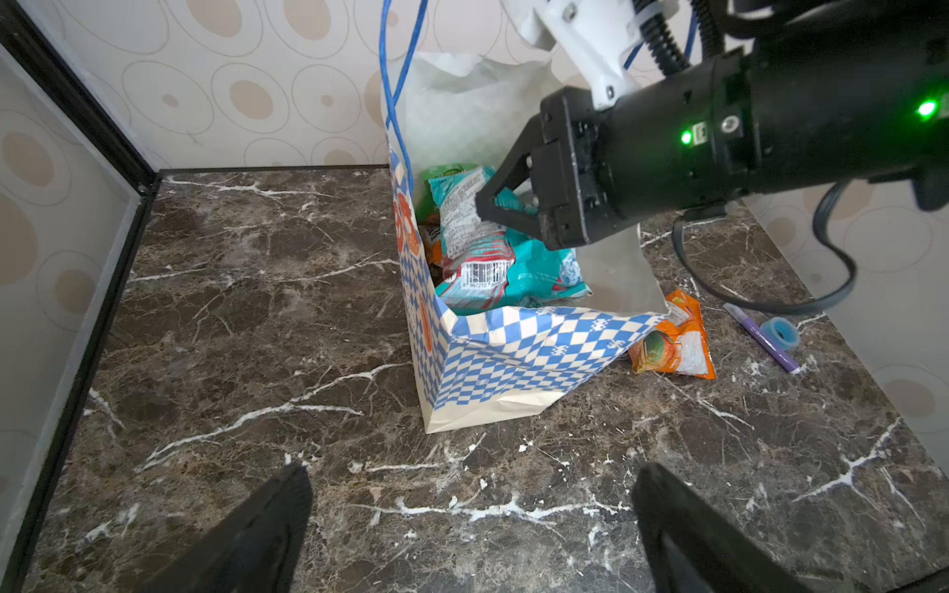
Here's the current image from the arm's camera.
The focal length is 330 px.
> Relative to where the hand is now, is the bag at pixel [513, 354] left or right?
Right.
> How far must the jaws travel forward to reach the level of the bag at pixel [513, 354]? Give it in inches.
Close to 4.8 inches.
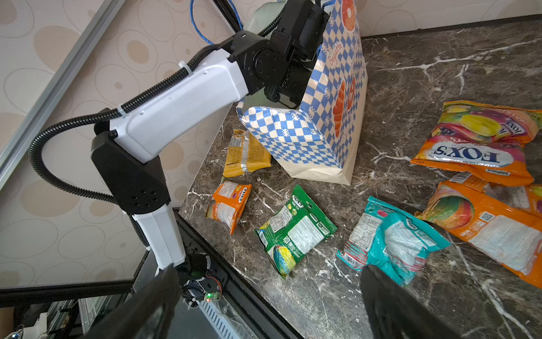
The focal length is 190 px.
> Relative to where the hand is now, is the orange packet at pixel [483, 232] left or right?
Right.
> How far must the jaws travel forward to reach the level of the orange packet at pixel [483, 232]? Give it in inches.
Close to 5.7 inches.
